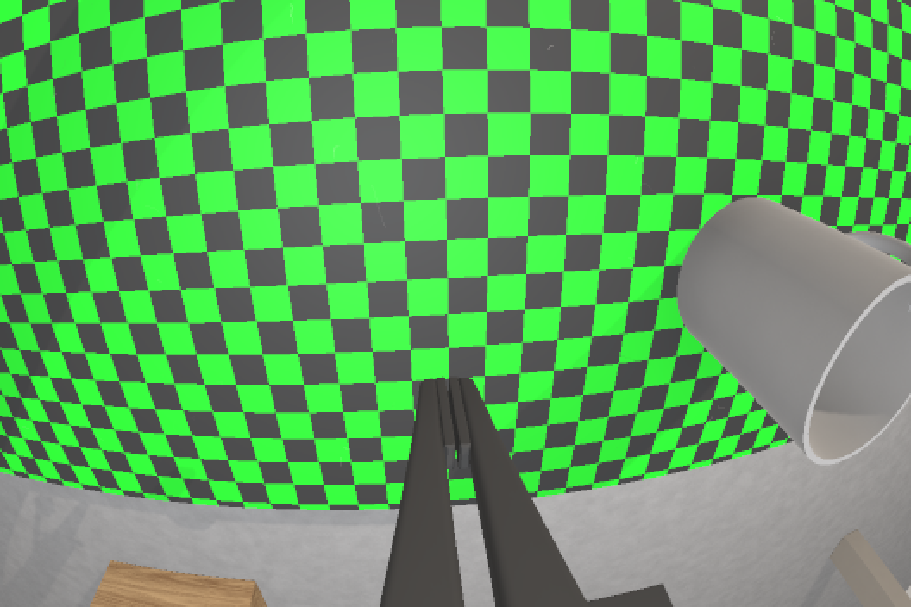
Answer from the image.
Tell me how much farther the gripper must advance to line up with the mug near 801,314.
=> 3.4 cm
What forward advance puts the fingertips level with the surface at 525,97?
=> 12.3 cm
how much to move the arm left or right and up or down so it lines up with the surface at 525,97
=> Right by 4.6 cm, up by 5.8 cm
